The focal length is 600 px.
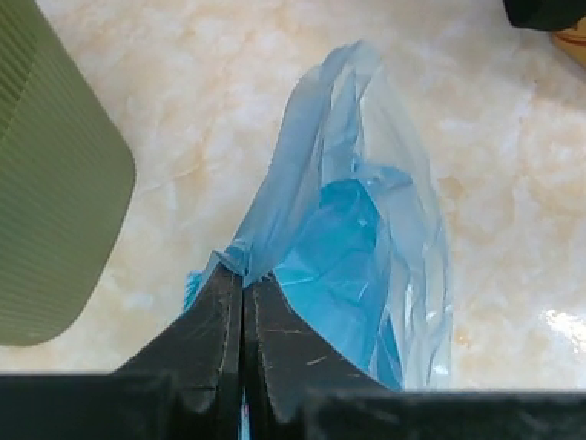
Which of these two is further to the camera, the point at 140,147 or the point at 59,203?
the point at 140,147

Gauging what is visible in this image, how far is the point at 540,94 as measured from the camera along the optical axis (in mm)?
486

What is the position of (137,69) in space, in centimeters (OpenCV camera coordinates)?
(-14.1, -13.6, 52.7)

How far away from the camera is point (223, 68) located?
0.519 m

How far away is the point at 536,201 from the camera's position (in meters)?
0.462

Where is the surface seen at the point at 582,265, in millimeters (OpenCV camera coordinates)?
(205, 32, 445)

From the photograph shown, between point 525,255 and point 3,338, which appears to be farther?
point 525,255

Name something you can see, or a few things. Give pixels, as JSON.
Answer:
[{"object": "big trash bag", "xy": [356, 227]}]

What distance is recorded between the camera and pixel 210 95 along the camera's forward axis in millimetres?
513

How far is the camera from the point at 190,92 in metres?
0.515

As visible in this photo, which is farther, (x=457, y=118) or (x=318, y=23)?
(x=318, y=23)

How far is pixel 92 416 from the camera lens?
0.033m

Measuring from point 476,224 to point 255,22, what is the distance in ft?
0.845

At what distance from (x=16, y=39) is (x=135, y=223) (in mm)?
223

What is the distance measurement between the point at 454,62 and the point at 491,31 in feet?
0.137

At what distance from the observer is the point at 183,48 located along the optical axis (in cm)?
52.9

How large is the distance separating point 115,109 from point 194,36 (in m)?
0.098

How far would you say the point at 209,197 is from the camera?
0.486 metres
